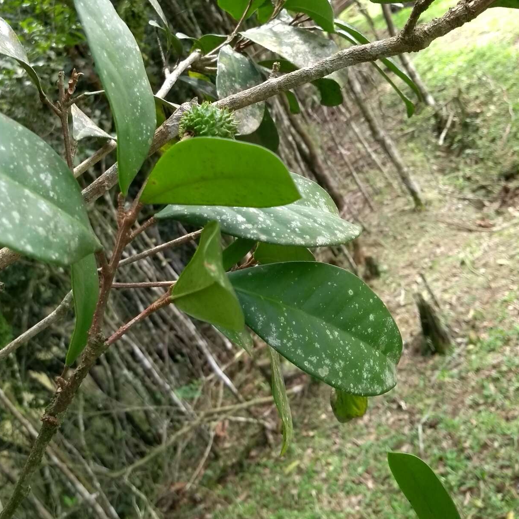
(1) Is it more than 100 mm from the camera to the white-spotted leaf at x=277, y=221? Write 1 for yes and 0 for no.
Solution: 1
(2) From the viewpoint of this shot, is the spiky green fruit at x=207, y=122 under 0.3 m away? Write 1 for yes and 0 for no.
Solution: 1
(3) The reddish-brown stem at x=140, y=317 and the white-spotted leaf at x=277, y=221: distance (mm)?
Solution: 55
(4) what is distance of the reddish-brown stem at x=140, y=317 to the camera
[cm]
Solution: 23.0
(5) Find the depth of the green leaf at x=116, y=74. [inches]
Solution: 8.2
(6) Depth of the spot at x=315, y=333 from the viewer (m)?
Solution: 0.230
